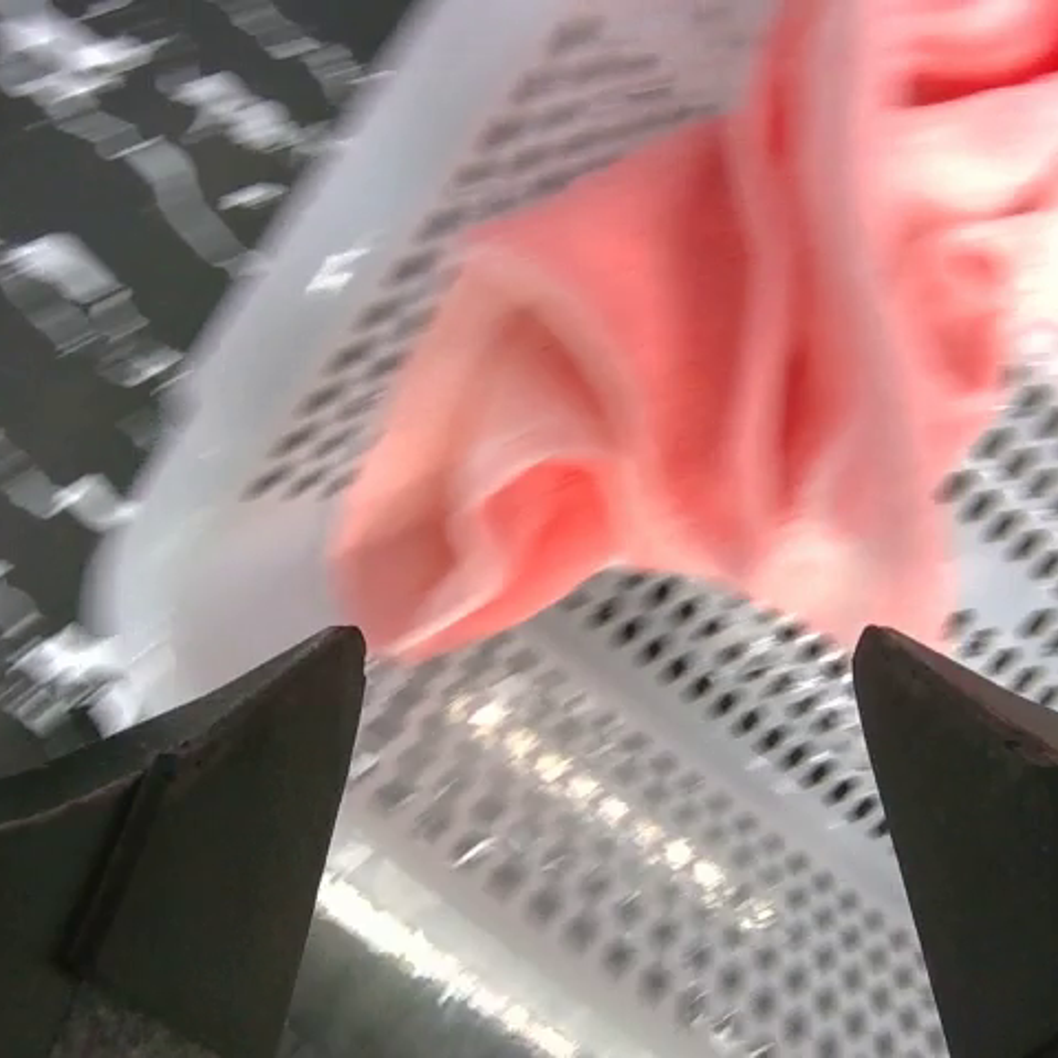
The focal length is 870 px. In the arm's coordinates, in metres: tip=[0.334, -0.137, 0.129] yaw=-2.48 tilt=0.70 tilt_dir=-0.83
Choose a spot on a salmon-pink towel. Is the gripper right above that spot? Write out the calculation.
Salmon-pink towel: at (713, 364)
Spot straight below the gripper: (629, 567)
Gap right in the picture ≈ 0.019 m
Gap up in the picture ≈ 0.049 m
Picture right, in the arm's axes = (cos(yaw), sin(yaw)) = (cos(-2.48), sin(-2.48)) = (-0.789, -0.614)
Picture up, in the arm's axes = (-sin(yaw), cos(yaw)) = (0.614, -0.789)
Move = gap right × picture right + gap up × picture up = 0.019 × (-0.789, -0.614) + 0.049 × (0.614, -0.789) = (0.015, -0.050) m
Target = tip + move = (0.334, -0.137) + (0.015, -0.050) = (0.349, -0.187) m
Distance to move = √(0.015² + (-0.050)²) = 0.052 m
Lined up (within 0.02 m)? 0.052 ≥ 0.02, so no
